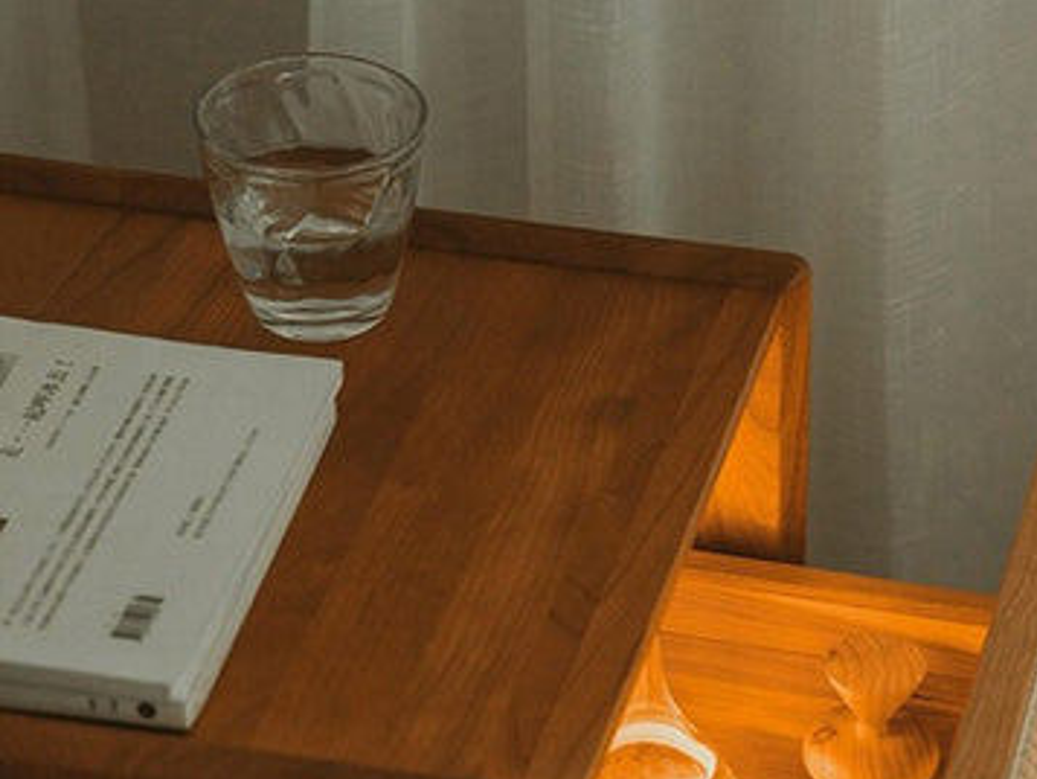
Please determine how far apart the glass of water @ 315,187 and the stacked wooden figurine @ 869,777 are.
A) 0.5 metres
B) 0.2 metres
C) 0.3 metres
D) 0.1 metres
C) 0.3 metres
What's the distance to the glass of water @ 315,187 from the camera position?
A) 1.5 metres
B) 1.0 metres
A) 1.5 metres
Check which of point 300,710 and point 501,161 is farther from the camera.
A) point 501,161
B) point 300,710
A) point 501,161
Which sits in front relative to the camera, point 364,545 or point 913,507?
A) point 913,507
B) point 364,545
B) point 364,545
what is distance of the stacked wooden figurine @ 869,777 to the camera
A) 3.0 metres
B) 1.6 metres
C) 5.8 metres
B) 1.6 metres
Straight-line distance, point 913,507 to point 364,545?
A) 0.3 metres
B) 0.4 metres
B) 0.4 metres
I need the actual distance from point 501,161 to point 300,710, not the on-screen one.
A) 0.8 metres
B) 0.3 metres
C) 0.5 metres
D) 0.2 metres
C) 0.5 metres
